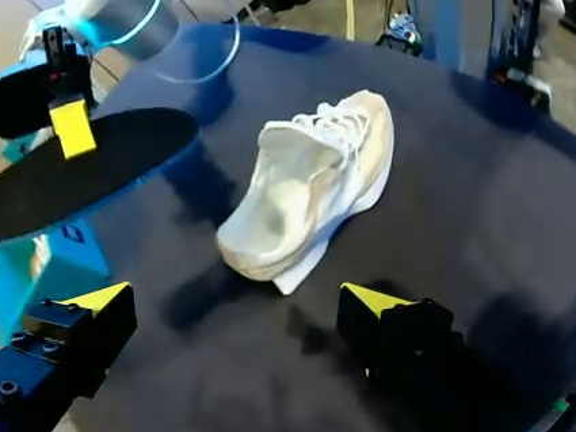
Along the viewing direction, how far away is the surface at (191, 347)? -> 0.364 m.
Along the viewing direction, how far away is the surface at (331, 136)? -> 0.280 m.
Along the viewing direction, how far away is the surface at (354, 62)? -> 0.449 m.
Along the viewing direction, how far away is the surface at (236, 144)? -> 0.477 m.
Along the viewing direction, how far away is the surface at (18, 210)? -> 0.099 m.
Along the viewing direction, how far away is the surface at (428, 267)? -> 0.305 m.
